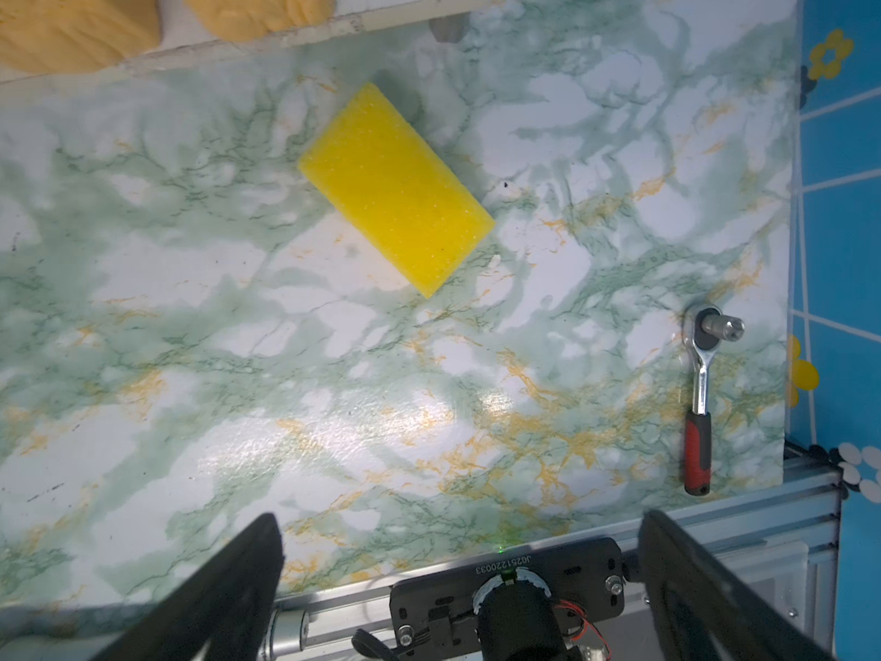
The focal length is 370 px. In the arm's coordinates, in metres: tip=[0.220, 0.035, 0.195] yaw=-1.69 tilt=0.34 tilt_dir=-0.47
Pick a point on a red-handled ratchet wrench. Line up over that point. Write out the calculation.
Red-handled ratchet wrench: pixel (699, 401)
Where the gripper would land: (425, 352)
Offset right in the picture ≈ 0.218 m
Offset up in the picture ≈ -0.043 m
Picture right, in the arm's axes = (cos(yaw), sin(yaw)) = (cos(-1.69), sin(-1.69)) = (-0.119, -0.993)
Picture up, in the arm's axes = (-sin(yaw), cos(yaw)) = (0.993, -0.119)
Move = offset right × picture right + offset up × picture up = 0.218 × (-0.119, -0.993) + (-0.043) × (0.993, -0.119) = (-0.069, -0.211) m
Goal = tip + move = (0.220, 0.035) + (-0.069, -0.211) = (0.151, -0.176) m
Length of the move = √((-0.069)² + (-0.211)²) = 0.222 m
Already lined up (within 0.02 m)? 0.222 ≥ 0.02, so no
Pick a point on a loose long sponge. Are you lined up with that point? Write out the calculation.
Loose long sponge: pixel (396, 189)
Where the gripper would land: (425, 352)
Offset right in the picture ≈ -0.018 m
Offset up in the picture ≈ 0.106 m
Picture right, in the arm's axes = (cos(yaw), sin(yaw)) = (cos(-1.69), sin(-1.69)) = (-0.119, -0.993)
Picture up, in the arm's axes = (-sin(yaw), cos(yaw)) = (0.993, -0.119)
Move = offset right × picture right + offset up × picture up = -0.018 × (-0.119, -0.993) + 0.106 × (0.993, -0.119) = (0.107, 0.005) m
Goal = tip + move = (0.220, 0.035) + (0.107, 0.005) = (0.327, 0.040) m
Length of the move = √(0.107² + 0.005²) = 0.107 m
Lined up (within 0.02 m)? 0.107 ≥ 0.02, so no
